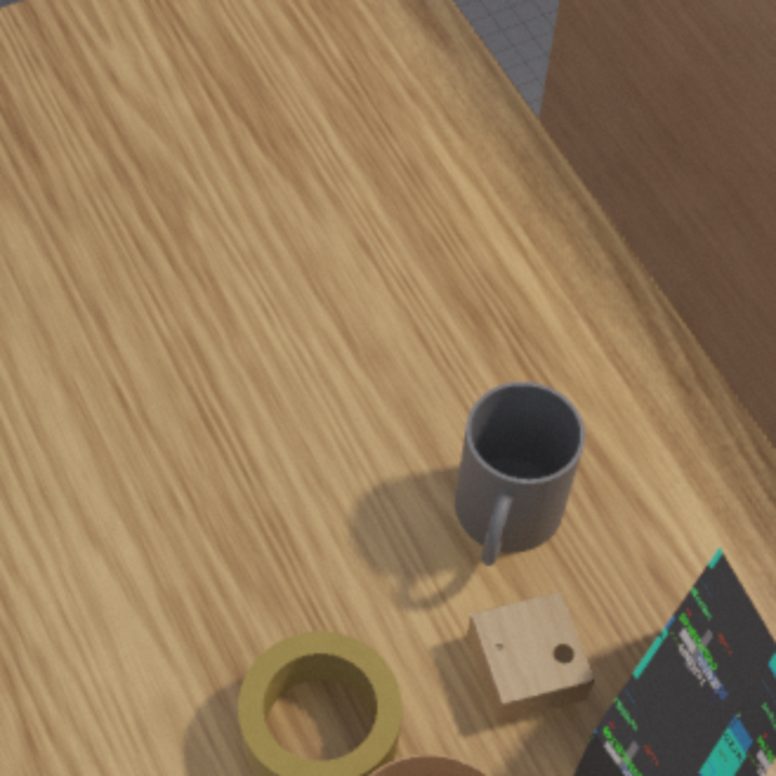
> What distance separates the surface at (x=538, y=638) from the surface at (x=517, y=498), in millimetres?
96
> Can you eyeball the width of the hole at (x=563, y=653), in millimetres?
15
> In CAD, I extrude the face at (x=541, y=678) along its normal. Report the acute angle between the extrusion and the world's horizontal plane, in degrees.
89
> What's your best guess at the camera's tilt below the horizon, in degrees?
57
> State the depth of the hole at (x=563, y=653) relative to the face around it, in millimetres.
15
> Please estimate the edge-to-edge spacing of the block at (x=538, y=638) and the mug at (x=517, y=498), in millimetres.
30
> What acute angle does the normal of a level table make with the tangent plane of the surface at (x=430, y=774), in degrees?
4
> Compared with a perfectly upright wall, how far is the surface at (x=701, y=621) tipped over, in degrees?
41
